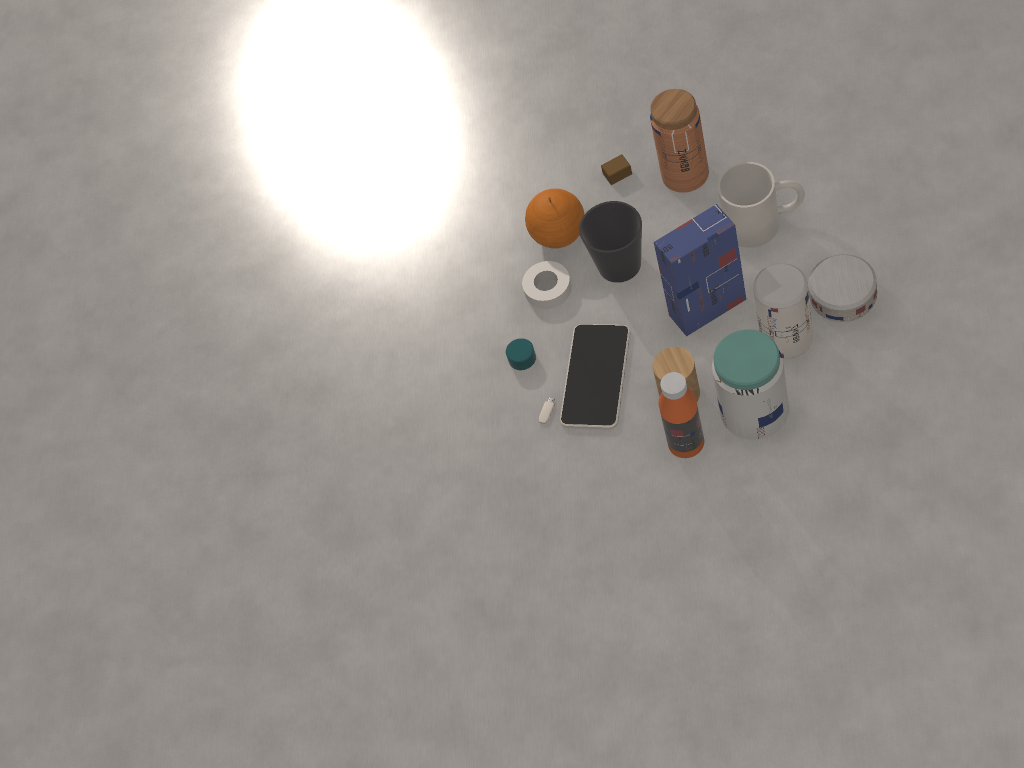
Judging by eye, point [719, 197] is 2.54 m from the camera.
The distance between the camera and the can seen at [842, 288] comes out to 2.48 m.
The cylinder seen at [520, 354] is at a depth of 2.54 m.
The front-to-back separation from point [523, 581] back to point [99, 41] is 0.61 m.
The mug seen at [754, 202] has a depth from the camera of 2.62 m.
The distance between the lens and point [127, 631] is 2.45 m.
Along the camera's viewing axis, point [926, 431] is 2.40 m out.
Point [558, 217] appears at a camera distance of 2.58 m.
